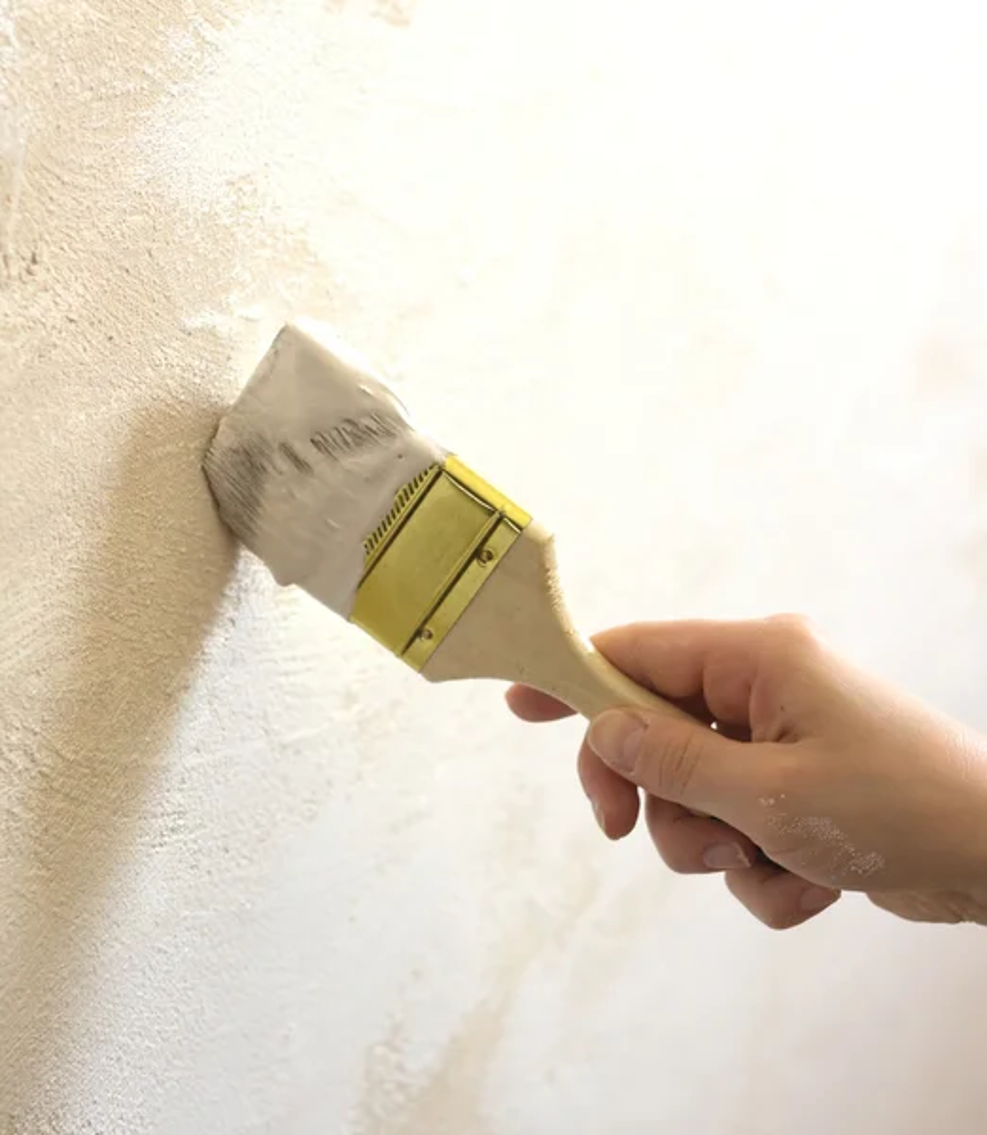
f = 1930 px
depth from camera for the wooden brush handle at <534, 638>
In centimeters, please.
63.7
How far is the surface at <863, 734> from where the picture was taken in centimeters?
63.2
How far would I have to move to get from the paintbrush at <398, 530> to the surface at <863, 734> in a straight line in centimeters?
16.7
